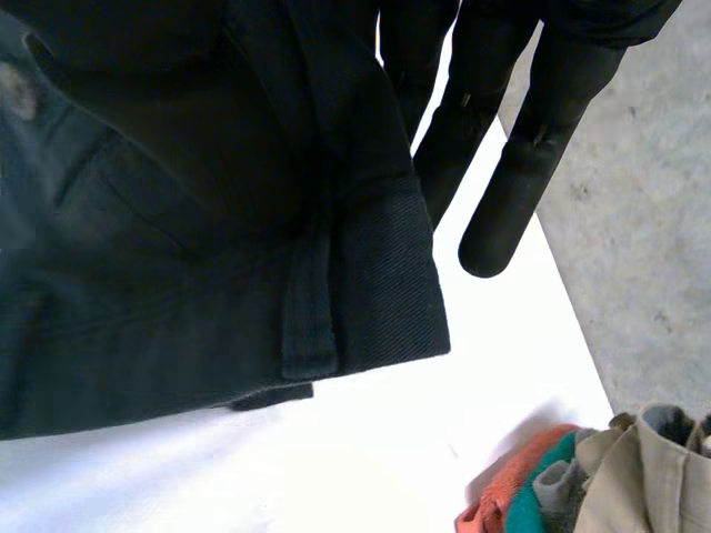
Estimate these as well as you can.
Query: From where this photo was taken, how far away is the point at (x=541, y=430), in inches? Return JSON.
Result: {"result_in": 19.6}
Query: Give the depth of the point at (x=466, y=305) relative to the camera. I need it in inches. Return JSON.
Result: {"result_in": 18.5}
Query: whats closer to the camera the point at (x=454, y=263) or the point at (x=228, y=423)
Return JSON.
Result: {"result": "point at (x=228, y=423)"}
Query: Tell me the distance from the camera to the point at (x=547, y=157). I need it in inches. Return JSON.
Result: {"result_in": 4.6}
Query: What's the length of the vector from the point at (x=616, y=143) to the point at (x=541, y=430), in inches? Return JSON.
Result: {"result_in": 15.7}
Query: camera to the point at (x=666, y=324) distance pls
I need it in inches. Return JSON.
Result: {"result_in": 23.4}
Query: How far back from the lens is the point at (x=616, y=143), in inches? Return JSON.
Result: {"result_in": 23.6}
